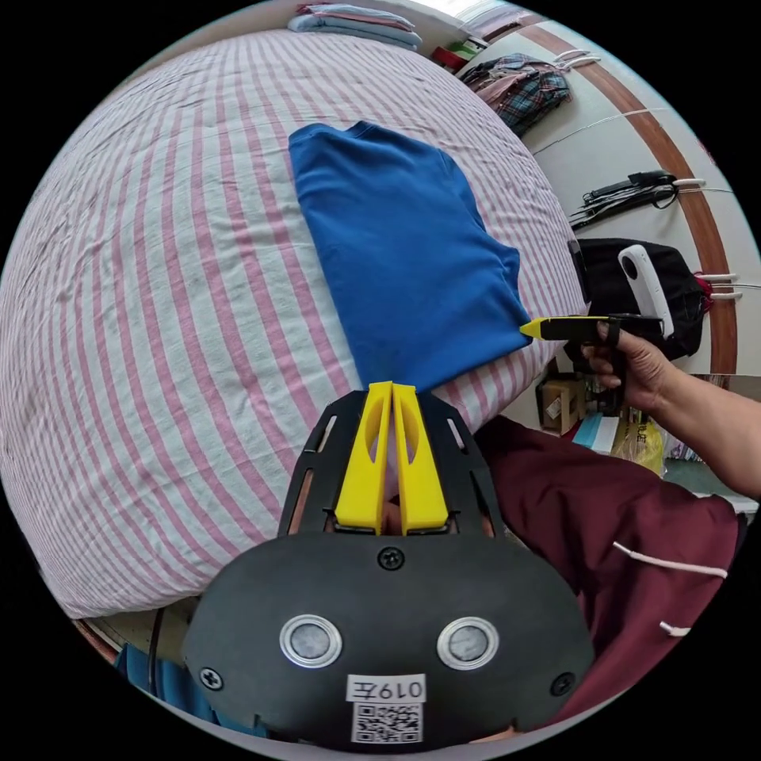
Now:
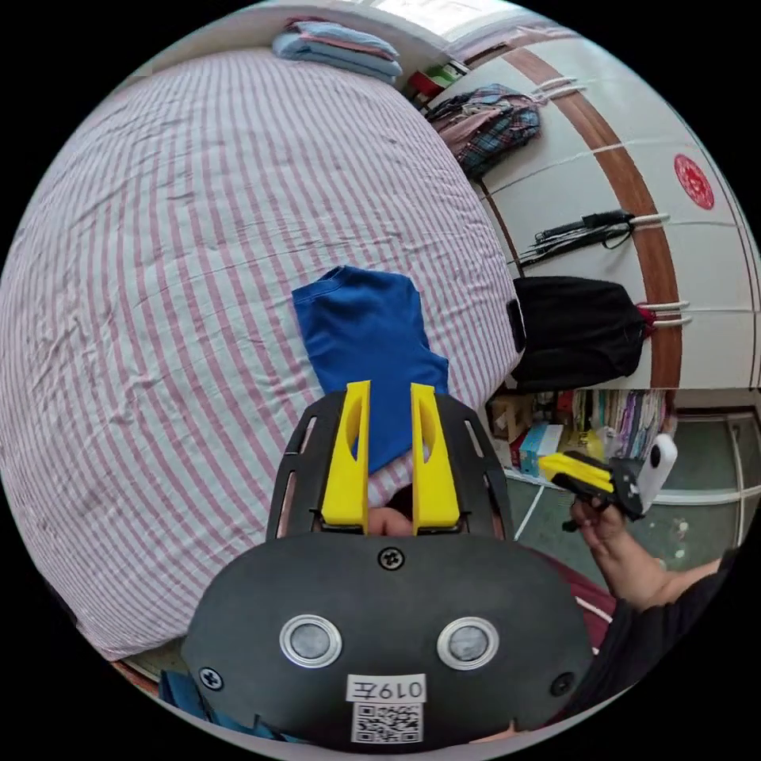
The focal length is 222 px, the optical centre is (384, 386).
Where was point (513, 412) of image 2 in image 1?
[568, 399]
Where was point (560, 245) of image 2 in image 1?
[609, 206]
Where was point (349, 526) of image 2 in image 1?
on the gripper
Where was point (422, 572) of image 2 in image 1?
on the gripper
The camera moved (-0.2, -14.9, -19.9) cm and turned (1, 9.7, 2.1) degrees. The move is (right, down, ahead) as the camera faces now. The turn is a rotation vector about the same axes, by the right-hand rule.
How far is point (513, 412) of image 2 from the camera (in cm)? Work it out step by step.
Match in image 1: (568, 399)
Lens distortion: too large to triangulate
Depth: about 176.3 cm
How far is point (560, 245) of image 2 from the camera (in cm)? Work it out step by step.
Match in image 1: (609, 206)
Lens distortion: too large to triangulate
Depth: about 97.0 cm
